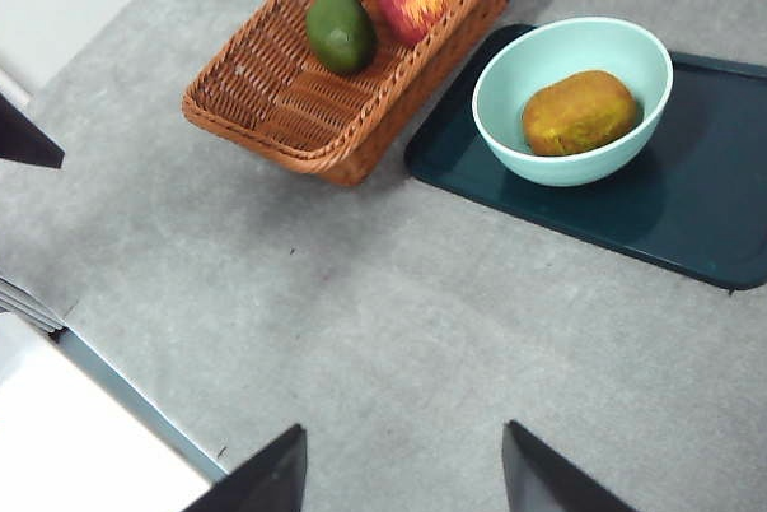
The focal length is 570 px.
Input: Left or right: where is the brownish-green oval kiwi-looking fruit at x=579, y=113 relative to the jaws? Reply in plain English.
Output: Aligning the TCP with the brownish-green oval kiwi-looking fruit at x=579, y=113 requires a shift to the right.
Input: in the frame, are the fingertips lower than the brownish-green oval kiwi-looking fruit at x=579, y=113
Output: Yes.
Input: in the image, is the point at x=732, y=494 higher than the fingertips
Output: No.
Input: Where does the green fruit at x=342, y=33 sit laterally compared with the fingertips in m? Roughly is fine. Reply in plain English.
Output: The arm's lateral step to align the jaws with the green fruit at x=342, y=33 is 0.05 m to the left.
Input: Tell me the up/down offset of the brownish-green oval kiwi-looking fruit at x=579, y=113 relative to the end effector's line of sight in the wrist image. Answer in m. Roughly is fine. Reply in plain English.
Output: The TCP, moving up or down in the tool frame to center on the brownish-green oval kiwi-looking fruit at x=579, y=113, needs to go 0.05 m up.
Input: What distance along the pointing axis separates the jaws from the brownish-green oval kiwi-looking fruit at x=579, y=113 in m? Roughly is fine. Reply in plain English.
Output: The along-axis distance from the fingertips to the brownish-green oval kiwi-looking fruit at x=579, y=113 works out to 0.28 m.
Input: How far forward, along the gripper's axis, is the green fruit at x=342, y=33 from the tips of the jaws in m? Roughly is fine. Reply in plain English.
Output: The fingertips would draw even with the green fruit at x=342, y=33 after a forward move of 0.42 m.
